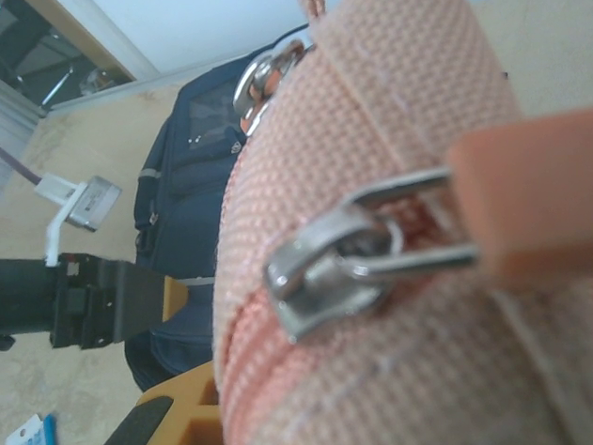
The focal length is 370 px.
Query: Length of the straight line joining the pencil case at (x=392, y=166) and point (x=90, y=52)? Round it. Reply in plain English.
Result: Somewhere around 82 centimeters.
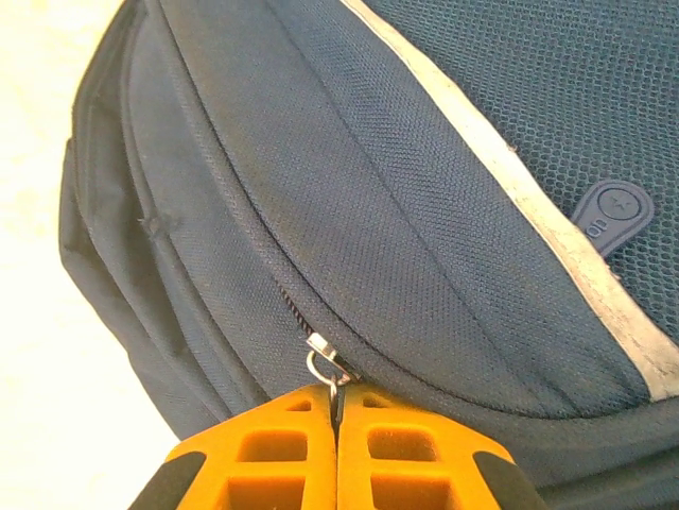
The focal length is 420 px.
Query: Length of the straight line joining point (x=463, y=334) and point (x=123, y=489)? Round it. Reply in plain English.
Result: Somewhere around 20 centimeters.
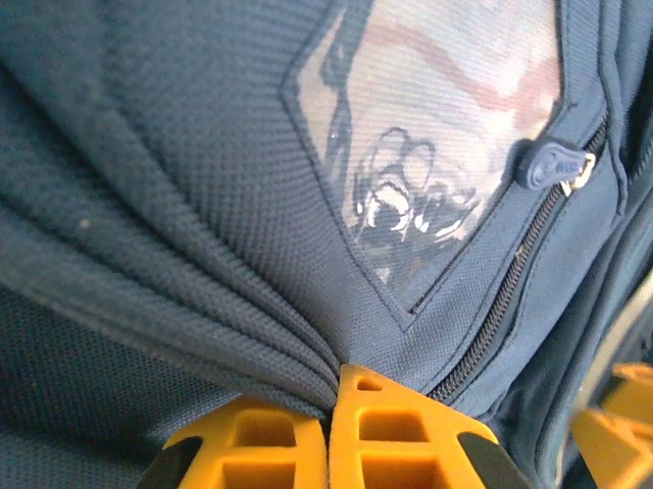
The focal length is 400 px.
Query: Length of the straight line joining point (x=115, y=398) and point (x=371, y=300)? Round it. Reply in plain English.
Result: Somewhere around 7 centimeters.
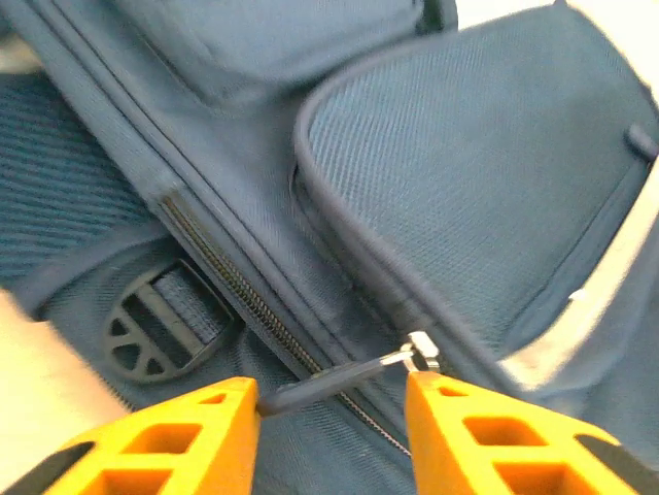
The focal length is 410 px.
Query: Length of the straight line joining point (x=69, y=403) and point (x=123, y=447)? Round it. Reply in plain English.
Result: Somewhere around 9 centimeters.
